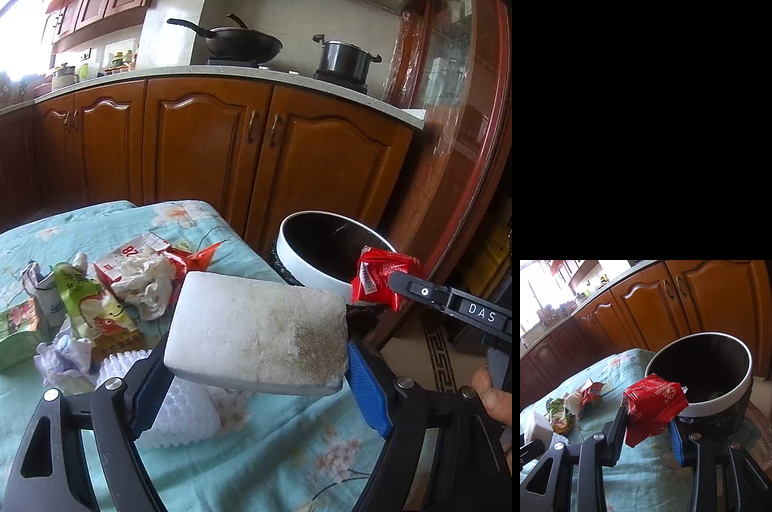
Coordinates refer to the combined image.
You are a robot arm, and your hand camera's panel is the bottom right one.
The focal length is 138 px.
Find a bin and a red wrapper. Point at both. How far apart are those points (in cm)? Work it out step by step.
Bin: pixel (716, 400), depth ≈ 15.2 cm
Red wrapper: pixel (654, 407), depth ≈ 10.6 cm
Offset across the image ≈ 8.1 cm
Depth offset = 15.2 - 10.6 = 4.6 cm
Distance = √(offset across the image² + depth offset²) = √(8.1² + 4.6²) = 9.3 cm
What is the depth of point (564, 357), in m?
1.396
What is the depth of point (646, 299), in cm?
69.5
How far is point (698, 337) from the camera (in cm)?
29.2
